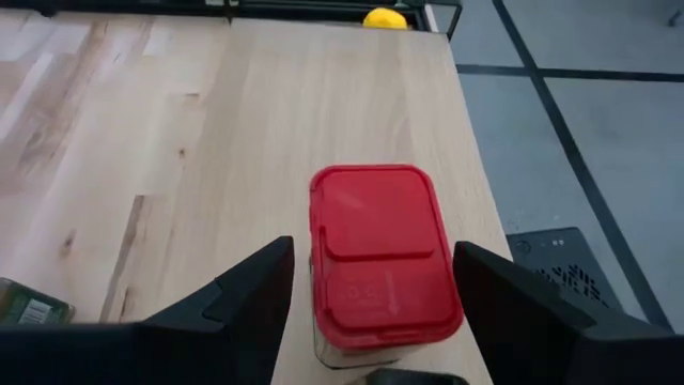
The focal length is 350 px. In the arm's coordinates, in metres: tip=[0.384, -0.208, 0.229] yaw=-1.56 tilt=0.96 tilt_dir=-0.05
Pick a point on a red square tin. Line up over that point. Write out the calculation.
Red square tin: at (381, 251)
Going straight down, the gripper lands at: (375, 258)
Gap right in the image ≈ 0.002 m
Gap up in the image ≈ 0.002 m
Image right, in the arm's axes = (cos(yaw), sin(yaw)) = (cos(-1.56), sin(-1.56)) = (0.011, -1.000)
Image up, in the arm's axes = (-sin(yaw), cos(yaw)) = (1.000, 0.011)
Move = gap right × image right + gap up × image up = 0.002 × (0.011, -1.000) + 0.002 × (1.000, 0.011) = (0.002, -0.002) m
New position = tip + move = (0.384, -0.208) + (0.002, -0.002) = (0.386, -0.210) m
Length of the move = √(0.002² + (-0.002)²) = 0.003 m
Lined up to begin with (within 0.02 m)? 0.003 < 0.02, so yes
